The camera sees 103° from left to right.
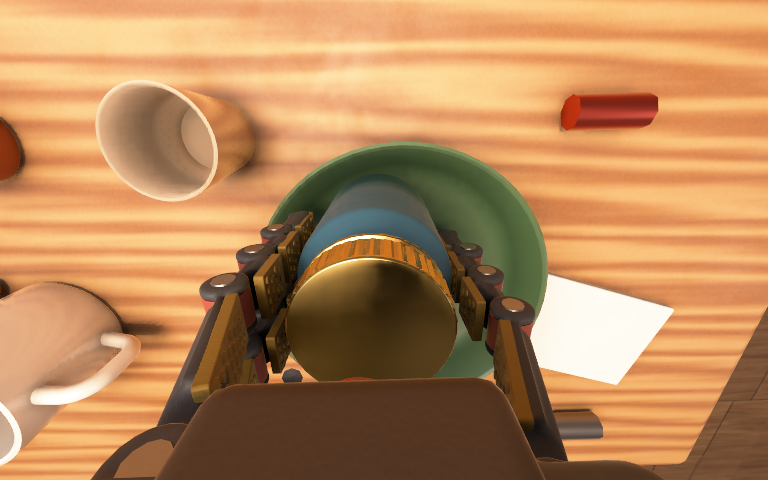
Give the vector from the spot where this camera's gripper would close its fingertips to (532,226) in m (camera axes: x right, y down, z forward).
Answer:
(0.096, -0.018, 0.019)

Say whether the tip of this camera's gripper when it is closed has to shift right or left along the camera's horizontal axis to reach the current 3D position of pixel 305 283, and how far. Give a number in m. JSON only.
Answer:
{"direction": "left", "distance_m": 0.019}

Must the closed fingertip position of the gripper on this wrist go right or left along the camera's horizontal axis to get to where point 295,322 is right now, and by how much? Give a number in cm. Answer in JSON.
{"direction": "left", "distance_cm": 2.4}

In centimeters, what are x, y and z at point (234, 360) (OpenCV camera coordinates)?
(-3.9, 3.2, 8.0)

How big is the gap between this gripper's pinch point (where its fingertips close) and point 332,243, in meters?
0.06

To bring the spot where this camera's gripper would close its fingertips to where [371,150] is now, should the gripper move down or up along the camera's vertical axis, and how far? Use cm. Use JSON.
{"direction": "up", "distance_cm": 6.0}

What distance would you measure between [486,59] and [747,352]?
1.88 meters

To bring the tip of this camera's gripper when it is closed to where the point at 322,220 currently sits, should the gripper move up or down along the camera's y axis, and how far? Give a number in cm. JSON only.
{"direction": "up", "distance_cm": 1.9}

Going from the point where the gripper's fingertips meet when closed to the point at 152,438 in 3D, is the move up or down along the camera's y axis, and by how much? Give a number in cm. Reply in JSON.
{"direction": "down", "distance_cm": 2.3}

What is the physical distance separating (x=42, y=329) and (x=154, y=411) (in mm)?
142

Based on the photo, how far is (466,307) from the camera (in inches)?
4.87

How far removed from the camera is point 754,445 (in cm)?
148.3

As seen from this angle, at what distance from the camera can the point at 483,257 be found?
22.8 centimetres

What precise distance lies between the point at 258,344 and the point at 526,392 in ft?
0.29

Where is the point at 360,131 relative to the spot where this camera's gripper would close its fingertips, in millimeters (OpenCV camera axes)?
(-11, -84, 40)

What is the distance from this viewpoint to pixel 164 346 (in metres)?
0.27

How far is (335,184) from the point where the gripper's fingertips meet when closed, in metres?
0.06

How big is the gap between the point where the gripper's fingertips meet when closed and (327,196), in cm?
6.4

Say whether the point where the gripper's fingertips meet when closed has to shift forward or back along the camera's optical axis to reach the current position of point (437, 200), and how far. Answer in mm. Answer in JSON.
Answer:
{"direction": "forward", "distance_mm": 46}

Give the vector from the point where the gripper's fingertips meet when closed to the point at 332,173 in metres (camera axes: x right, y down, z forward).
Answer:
(-0.026, -0.050, 0.015)
